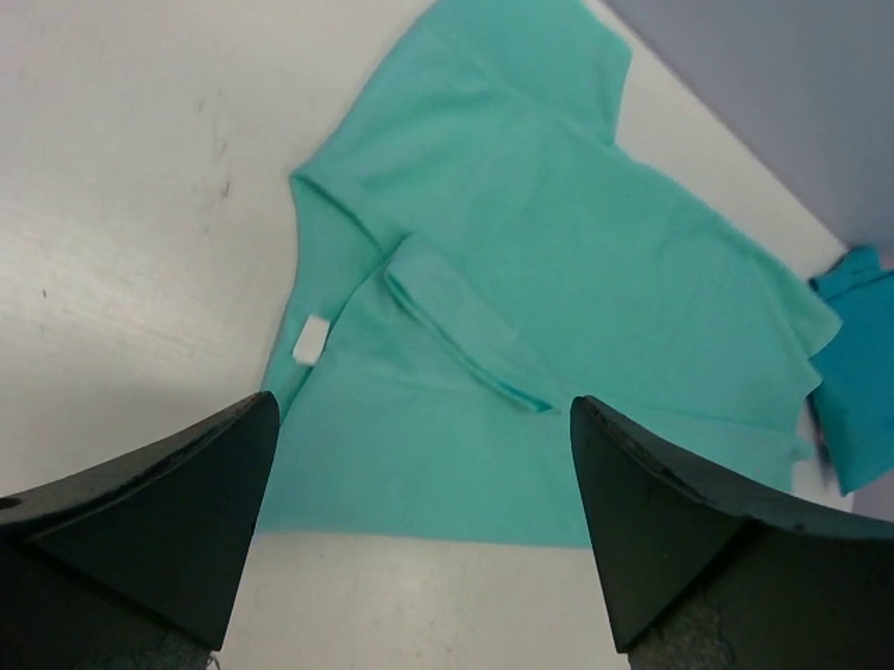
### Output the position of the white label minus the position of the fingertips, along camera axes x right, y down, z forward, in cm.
-6.9, -1.7, 16.0

